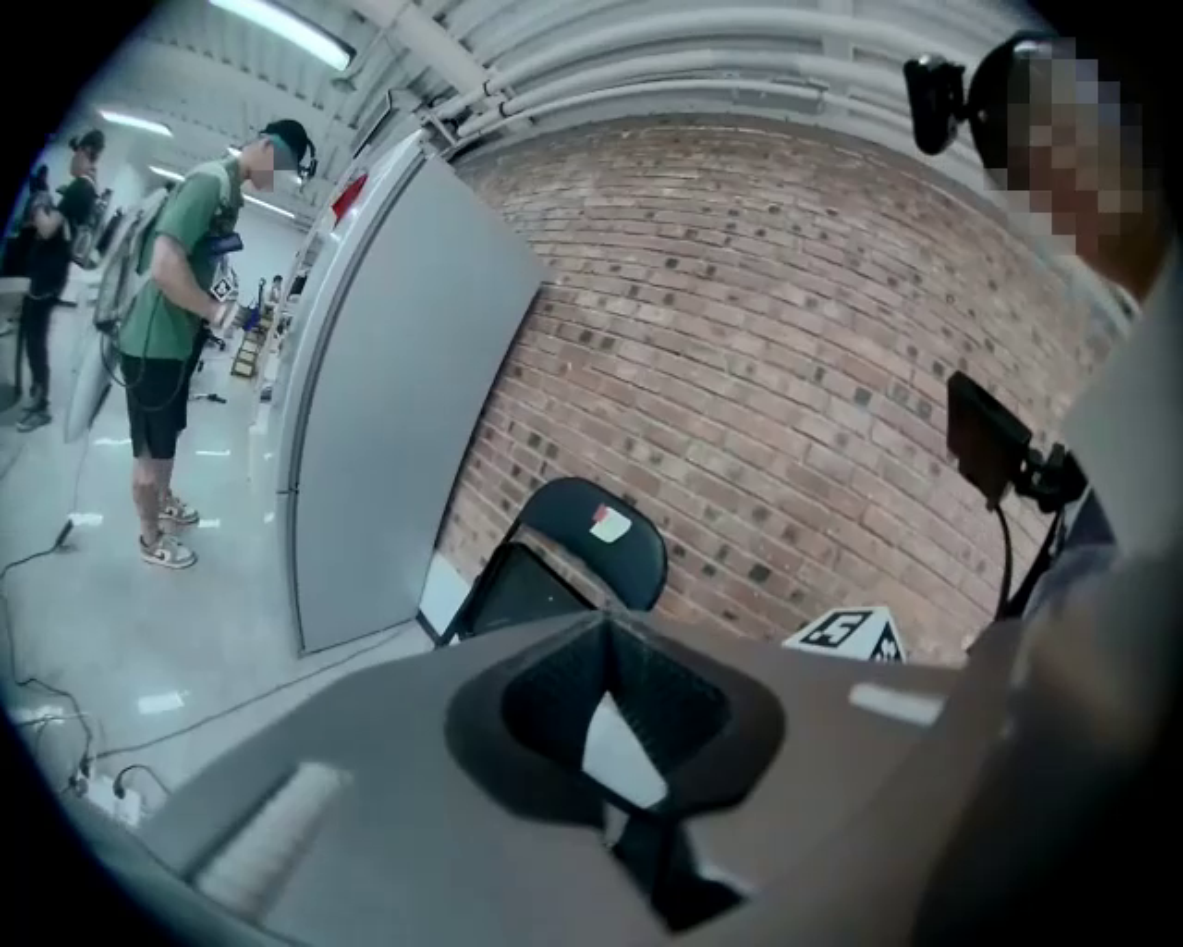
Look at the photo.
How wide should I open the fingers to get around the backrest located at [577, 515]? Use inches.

7.0 inches

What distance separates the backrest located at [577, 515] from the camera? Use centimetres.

70.7 centimetres

